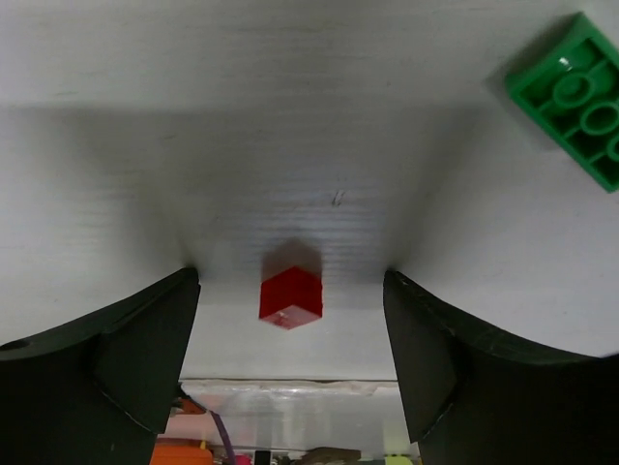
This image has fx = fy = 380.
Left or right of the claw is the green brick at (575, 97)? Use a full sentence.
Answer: To center on the green brick at (575, 97), the arm must translate right.
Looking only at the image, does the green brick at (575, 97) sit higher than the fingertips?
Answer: Yes.
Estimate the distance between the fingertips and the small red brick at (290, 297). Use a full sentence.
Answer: The distance from the fingertips to the small red brick at (290, 297) is 1.1 centimetres.
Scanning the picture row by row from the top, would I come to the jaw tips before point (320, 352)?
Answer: Yes.
